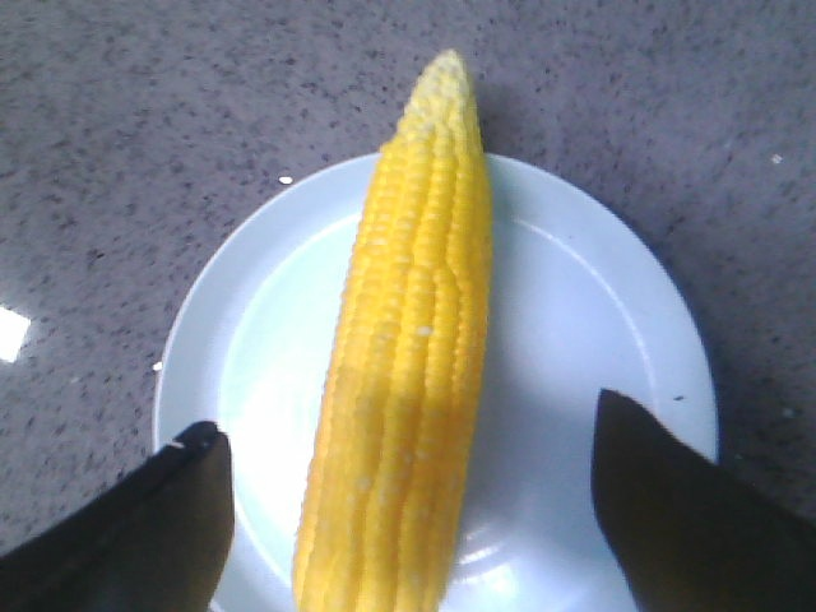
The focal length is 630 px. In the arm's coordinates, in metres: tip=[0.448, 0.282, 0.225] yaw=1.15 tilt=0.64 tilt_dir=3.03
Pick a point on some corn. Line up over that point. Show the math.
Corn: pixel (408, 384)
Going straight down, the gripper lands at: (473, 457)
Error right in the image ~ -0.014 m
Error up in the image ~ 0.020 m
Image right, in the arm's axes = (cos(yaw), sin(yaw)) = (cos(1.15), sin(1.15)) = (0.408, 0.913)
Image up, in the arm's axes = (-sin(yaw), cos(yaw)) = (-0.913, 0.408)
Move = error right * image right + error up * image up = -0.014 * (0.408, 0.913) + 0.020 * (-0.913, 0.408) = (-0.024, -0.005) m
New position = tip + move = (0.448, 0.282) + (-0.024, -0.005) = (0.424, 0.277) m
Length of the move = sqrt((-0.024)**2 + (-0.005)**2) = 0.025 m
Lined up already (within 0.02 m)? 0.025 >= 0.02, so no
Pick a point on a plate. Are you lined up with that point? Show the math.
Plate: pixel (574, 332)
Going straight down, the gripper lands at: (473, 457)
Error right in the image ~ 0.032 m
Error up in the image ~ 0.041 m
Image right, in the arm's axes = (cos(yaw), sin(yaw)) = (cos(1.15), sin(1.15)) = (0.408, 0.913)
Image up, in the arm's axes = (-sin(yaw), cos(yaw)) = (-0.913, 0.408)
Move = error right * image right + error up * image up = 0.032 * (0.408, 0.913) + 0.041 * (-0.913, 0.408) = (-0.024, 0.046) m
New position = tip + move = (0.448, 0.282) + (-0.024, 0.046) = (0.424, 0.328) m
Length of the move = sqrt((-0.024)**2 + 0.046**2) = 0.052 m
Lined up (within 0.02 m)? 0.052 >= 0.02, so no
